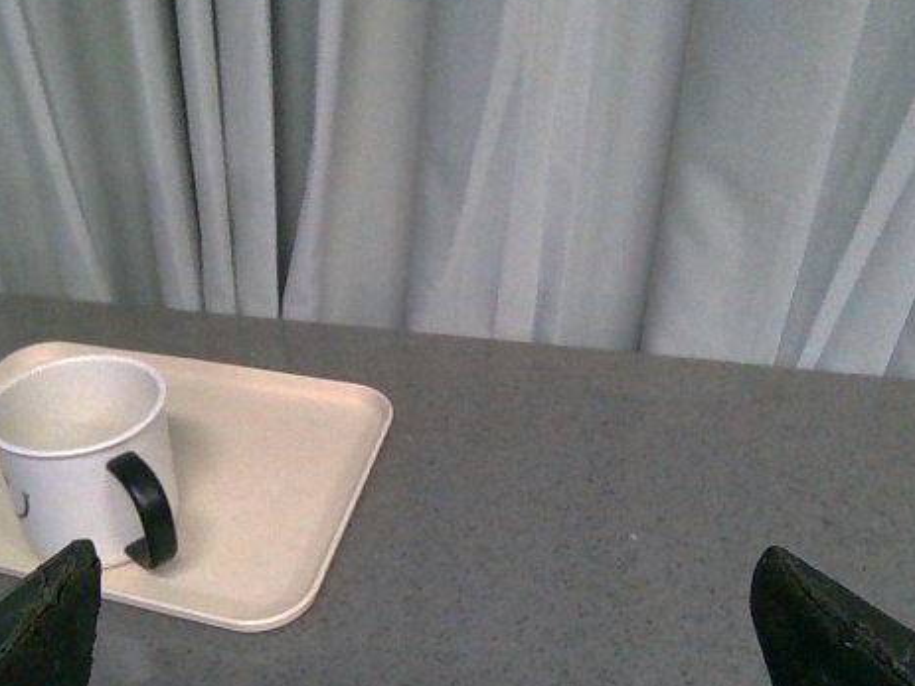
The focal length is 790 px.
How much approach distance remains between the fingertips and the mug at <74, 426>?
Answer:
Close to 31.6 cm.
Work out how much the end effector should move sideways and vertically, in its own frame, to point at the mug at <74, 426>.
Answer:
It's 18.0 cm left and 18.1 cm down.
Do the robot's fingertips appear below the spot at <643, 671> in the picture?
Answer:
No.
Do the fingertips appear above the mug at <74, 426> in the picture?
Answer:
No.
